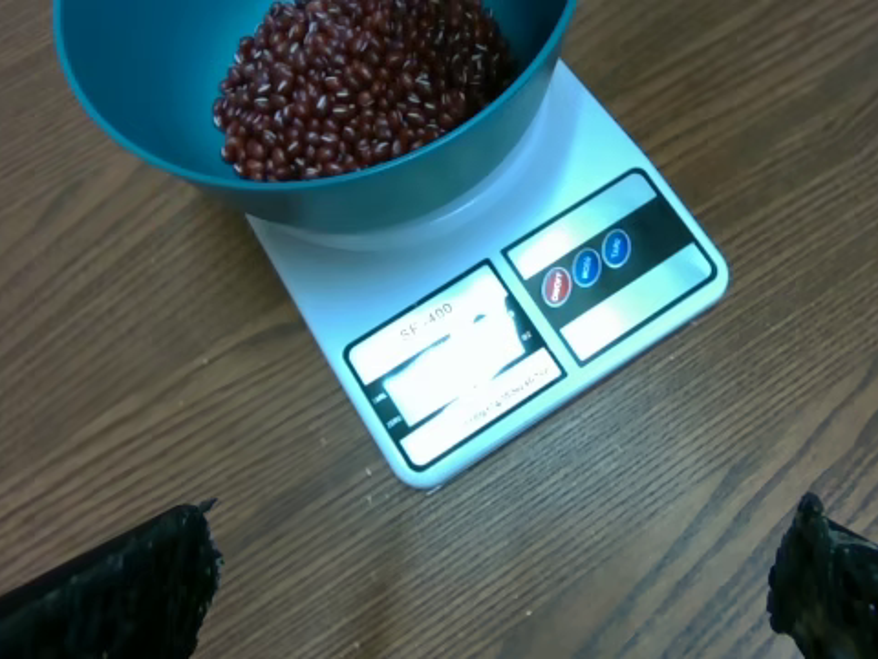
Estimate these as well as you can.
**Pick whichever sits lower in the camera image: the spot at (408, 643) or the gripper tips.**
the spot at (408, 643)

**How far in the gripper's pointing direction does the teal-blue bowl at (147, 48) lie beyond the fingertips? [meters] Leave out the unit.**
0.16

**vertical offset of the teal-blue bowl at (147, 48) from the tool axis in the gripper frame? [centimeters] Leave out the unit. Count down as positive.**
-7

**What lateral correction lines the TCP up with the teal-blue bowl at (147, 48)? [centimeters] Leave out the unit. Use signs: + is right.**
-13

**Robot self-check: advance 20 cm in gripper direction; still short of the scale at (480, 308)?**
no

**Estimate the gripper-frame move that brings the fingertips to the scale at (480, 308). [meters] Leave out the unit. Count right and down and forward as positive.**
(-0.01, 0.02, 0.14)

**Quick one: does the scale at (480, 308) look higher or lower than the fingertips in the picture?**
higher

